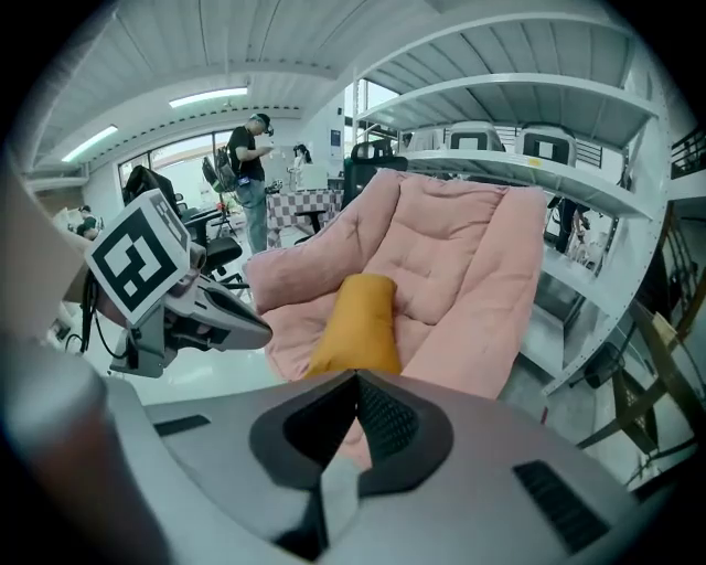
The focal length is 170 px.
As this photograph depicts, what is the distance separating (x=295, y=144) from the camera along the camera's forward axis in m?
2.95

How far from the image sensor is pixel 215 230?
2.79 metres

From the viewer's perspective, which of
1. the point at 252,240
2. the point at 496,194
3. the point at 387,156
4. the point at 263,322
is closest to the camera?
the point at 263,322

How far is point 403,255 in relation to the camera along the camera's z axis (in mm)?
584

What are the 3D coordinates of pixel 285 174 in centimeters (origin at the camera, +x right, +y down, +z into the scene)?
(-153.5, -248.8, 311.8)

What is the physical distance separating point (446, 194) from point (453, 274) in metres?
0.27

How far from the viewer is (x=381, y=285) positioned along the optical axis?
0.47 m

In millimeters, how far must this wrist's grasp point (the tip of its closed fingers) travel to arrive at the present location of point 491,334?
242

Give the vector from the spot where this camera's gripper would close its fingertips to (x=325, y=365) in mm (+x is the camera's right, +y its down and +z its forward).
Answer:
(-44, 86, 173)

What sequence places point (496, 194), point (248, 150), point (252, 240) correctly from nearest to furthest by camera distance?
point (496, 194) < point (248, 150) < point (252, 240)

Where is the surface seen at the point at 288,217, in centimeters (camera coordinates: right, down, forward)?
(-61.0, -64.1, 141.1)

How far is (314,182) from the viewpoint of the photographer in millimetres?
1472

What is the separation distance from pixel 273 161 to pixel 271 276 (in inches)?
154.27

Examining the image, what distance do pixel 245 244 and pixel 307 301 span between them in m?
2.69

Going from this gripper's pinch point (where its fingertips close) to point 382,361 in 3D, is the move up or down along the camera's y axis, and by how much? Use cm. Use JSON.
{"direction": "down", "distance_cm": 7.9}

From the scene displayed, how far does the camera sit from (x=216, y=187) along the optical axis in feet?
3.66

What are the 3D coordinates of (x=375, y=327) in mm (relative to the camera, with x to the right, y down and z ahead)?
(43, 81, 334)

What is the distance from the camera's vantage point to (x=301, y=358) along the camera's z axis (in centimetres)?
37.7

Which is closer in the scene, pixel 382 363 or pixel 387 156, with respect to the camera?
pixel 382 363

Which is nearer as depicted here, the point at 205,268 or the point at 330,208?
the point at 205,268

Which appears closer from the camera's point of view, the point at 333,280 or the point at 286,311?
the point at 286,311

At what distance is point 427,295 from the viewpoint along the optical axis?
489mm

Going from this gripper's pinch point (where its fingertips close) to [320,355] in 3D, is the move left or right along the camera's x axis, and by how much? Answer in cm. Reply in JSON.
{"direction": "left", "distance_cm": 5.7}

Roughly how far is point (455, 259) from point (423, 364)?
1.146 feet

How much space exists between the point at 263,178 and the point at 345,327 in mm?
1743

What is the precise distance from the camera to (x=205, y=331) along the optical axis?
0.402 feet

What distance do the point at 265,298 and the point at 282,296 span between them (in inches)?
2.00
